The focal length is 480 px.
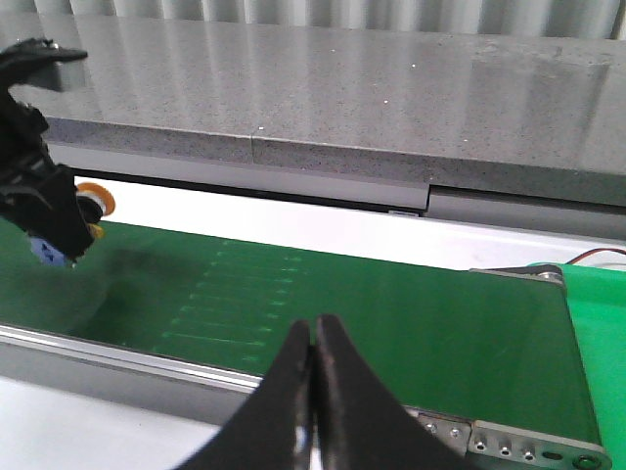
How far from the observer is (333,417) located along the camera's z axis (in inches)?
2.95

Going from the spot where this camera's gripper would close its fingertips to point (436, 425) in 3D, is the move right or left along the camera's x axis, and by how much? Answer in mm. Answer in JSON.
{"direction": "right", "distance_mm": 79}

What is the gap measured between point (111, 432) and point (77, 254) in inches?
5.62

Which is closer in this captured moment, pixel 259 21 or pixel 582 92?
pixel 582 92

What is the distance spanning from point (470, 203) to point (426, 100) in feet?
0.621

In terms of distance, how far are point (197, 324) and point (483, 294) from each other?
0.771ft

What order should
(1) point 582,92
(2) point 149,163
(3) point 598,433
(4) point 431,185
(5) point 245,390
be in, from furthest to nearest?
(1) point 582,92 > (2) point 149,163 > (4) point 431,185 > (5) point 245,390 > (3) point 598,433

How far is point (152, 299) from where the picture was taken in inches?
15.90

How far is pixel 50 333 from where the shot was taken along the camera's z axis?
1.235 feet

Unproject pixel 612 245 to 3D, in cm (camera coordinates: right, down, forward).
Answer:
(34.7, 2.5, 55.7)

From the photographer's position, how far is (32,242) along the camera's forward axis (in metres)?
0.375

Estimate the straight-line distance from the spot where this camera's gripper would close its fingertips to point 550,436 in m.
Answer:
0.251

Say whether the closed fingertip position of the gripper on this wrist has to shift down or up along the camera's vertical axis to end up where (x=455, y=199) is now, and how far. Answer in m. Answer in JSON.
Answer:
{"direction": "up", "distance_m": 0.062}

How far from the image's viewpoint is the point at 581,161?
1.781 feet

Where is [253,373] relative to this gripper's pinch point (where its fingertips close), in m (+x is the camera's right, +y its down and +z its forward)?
(-0.043, 0.074, 0.226)

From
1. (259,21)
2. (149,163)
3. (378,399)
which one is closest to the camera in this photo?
(378,399)

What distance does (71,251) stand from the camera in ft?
1.205

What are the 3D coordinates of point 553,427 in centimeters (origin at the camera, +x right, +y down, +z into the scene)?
(15.1, 12.7, 30.2)

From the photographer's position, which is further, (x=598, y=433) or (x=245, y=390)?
(x=245, y=390)

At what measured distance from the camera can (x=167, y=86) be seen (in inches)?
29.92

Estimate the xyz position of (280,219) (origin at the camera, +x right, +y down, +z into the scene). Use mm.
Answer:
(-38, -5, 616)

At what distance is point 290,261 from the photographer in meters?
0.440

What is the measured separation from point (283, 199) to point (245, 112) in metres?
0.133

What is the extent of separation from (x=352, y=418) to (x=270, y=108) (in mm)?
645

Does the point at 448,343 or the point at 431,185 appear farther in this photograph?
the point at 431,185

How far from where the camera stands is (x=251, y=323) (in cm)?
38.0

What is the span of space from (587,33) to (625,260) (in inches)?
25.47
